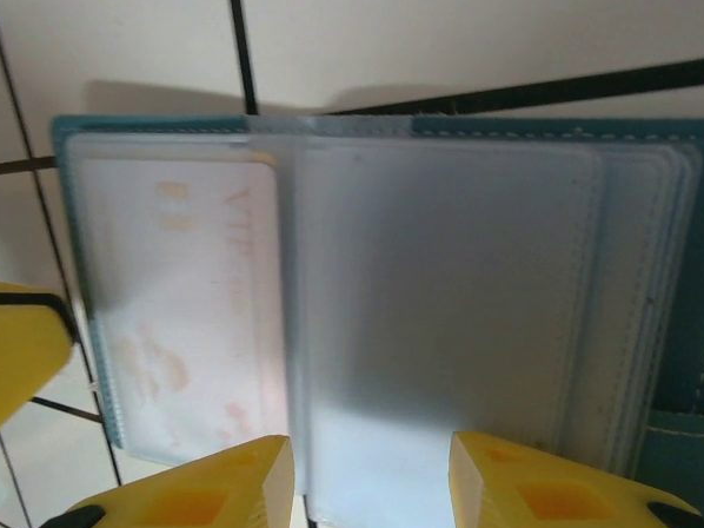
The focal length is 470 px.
To bring the credit cards seen at (x=173, y=316) to the middle of the view, should the viewport pan right or left?
left
Which of the credit cards seen at (x=173, y=316) or the sleeves seen at (x=444, y=316) would a right-to-left scan of the image pass over second?
the credit cards
